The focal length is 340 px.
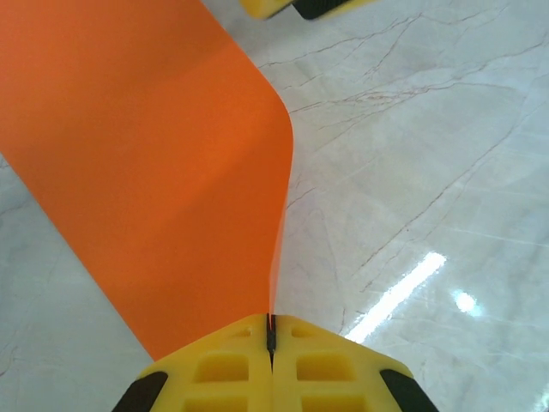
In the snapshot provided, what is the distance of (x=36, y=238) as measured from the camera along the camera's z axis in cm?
12.7

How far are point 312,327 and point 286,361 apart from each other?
0.056 ft

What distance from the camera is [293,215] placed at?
0.14 meters

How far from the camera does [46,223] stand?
12.8 centimetres

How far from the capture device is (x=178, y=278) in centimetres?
12.8

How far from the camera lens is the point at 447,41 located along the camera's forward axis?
0.16 meters

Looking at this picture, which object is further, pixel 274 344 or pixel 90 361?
pixel 90 361

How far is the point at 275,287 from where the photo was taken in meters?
0.13

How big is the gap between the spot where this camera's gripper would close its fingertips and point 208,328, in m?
0.04

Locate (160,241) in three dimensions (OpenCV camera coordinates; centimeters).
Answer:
(-4.2, 1.3, 12.9)

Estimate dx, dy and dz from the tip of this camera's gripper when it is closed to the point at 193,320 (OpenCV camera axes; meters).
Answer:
(-0.029, 0.008, 0.034)

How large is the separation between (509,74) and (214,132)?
14.3cm

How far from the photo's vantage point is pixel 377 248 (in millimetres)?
140

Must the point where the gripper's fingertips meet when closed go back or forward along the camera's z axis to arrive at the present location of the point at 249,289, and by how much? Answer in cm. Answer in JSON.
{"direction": "forward", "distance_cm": 3.9}

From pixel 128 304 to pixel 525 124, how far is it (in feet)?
0.63

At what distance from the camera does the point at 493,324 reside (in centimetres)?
14.1

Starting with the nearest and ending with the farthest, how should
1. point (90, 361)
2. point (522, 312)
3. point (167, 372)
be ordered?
point (167, 372) < point (90, 361) < point (522, 312)

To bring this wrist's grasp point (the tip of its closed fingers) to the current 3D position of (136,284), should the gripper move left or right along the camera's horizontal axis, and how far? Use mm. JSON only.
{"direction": "left", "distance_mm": 51}

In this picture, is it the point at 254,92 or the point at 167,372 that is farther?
the point at 254,92

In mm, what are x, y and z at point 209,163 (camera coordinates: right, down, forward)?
(-24, -17, 135)

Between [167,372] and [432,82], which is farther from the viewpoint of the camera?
[432,82]

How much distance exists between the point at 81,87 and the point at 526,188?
19.7cm

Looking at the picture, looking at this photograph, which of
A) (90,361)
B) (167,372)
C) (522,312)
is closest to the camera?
(167,372)

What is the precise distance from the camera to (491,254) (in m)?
0.14

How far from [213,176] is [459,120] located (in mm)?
114

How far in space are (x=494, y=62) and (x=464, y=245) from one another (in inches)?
3.56

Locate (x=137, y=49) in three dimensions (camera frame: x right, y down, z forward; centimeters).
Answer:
(-5.5, -6.5, 13.8)
